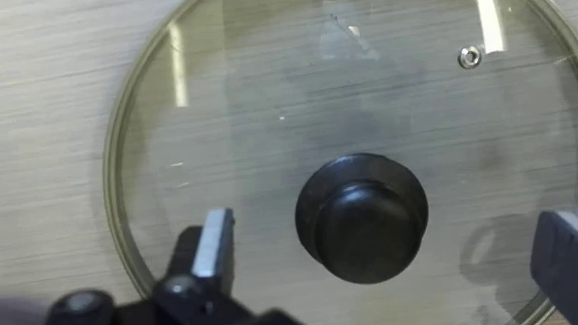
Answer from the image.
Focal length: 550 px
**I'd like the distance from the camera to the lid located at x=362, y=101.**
26.8 centimetres

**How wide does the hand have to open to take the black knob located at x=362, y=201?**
5.7 centimetres

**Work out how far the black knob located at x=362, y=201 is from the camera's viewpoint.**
23.0 centimetres

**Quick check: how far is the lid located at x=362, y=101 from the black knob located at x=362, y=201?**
6.1 centimetres

